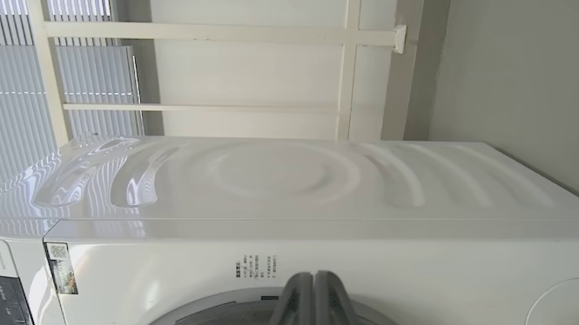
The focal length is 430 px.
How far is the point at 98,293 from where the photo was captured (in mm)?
456

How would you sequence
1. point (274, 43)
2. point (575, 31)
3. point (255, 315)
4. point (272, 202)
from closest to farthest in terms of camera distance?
point (255, 315) → point (272, 202) → point (575, 31) → point (274, 43)

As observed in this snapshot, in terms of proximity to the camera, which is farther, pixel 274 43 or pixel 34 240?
pixel 274 43

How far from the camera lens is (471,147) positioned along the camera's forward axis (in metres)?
0.719

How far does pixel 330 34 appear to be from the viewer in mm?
1093

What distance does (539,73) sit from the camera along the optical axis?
0.723m

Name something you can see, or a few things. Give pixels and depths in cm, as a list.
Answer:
- machine (354, 251): 44.5 cm

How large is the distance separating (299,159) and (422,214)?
0.221 m

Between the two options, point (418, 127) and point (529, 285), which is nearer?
point (529, 285)

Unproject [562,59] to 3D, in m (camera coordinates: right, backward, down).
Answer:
(0.423, -0.663, -0.159)

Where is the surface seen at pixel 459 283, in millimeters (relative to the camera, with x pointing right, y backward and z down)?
(192, -464, 137)

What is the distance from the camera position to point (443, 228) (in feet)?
1.510

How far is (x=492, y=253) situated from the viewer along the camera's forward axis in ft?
1.483

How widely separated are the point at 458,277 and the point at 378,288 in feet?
0.297

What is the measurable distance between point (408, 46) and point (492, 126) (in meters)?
0.340

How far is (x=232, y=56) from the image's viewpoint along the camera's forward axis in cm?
113.0

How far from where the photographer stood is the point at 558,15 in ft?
2.226

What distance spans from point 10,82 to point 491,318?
1.251m
